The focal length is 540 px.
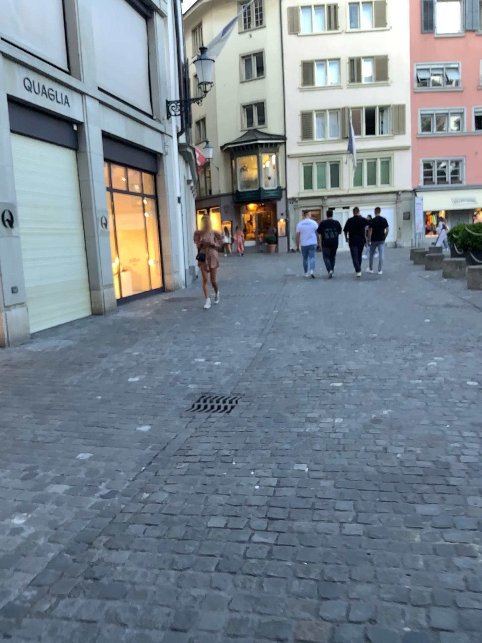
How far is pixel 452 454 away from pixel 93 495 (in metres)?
1.93

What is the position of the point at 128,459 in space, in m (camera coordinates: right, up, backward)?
(-0.66, -0.86, -3.19)

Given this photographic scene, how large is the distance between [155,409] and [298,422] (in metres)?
1.14

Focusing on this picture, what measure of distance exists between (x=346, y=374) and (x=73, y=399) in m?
2.35

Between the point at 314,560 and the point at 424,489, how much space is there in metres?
0.78

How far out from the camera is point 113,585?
2.02 metres

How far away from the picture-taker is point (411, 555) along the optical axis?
6.76ft

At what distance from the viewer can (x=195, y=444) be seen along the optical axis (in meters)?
3.38

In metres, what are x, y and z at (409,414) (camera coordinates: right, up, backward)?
(1.15, -0.68, -3.64)

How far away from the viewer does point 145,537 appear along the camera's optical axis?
7.66 ft

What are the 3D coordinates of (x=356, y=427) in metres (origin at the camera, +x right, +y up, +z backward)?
(0.75, -0.72, -3.46)

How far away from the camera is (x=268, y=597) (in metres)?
1.87

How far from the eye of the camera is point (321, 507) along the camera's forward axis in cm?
246

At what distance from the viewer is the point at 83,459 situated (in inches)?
126

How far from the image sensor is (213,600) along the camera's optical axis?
1.88 metres

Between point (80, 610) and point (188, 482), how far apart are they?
101cm

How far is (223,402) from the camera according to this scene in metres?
4.24
